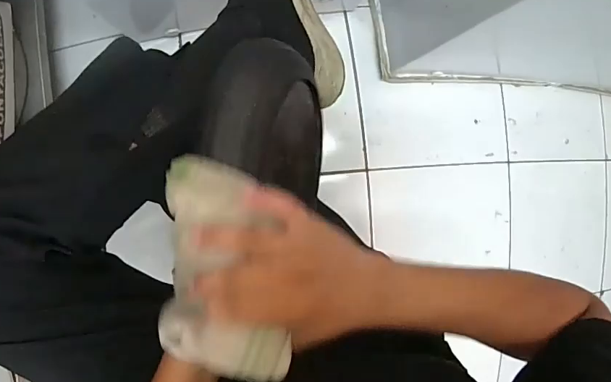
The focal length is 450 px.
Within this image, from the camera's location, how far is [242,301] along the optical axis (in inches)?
11.91

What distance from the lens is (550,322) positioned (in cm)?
33.6

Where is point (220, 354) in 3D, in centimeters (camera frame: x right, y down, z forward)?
(-5.7, 11.5, 29.5)

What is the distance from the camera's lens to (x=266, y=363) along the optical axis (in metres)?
0.299

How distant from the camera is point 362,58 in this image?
3.302 feet

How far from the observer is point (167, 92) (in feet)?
1.397

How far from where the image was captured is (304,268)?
0.311 metres

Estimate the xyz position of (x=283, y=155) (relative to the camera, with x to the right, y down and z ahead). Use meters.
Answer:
(-0.016, -0.027, 0.340)

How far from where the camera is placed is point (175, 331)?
29.9 centimetres

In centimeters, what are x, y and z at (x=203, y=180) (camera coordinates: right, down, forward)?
(-7.5, -0.8, 32.4)

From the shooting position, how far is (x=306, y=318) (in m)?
0.310

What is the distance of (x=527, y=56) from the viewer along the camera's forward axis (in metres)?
1.001
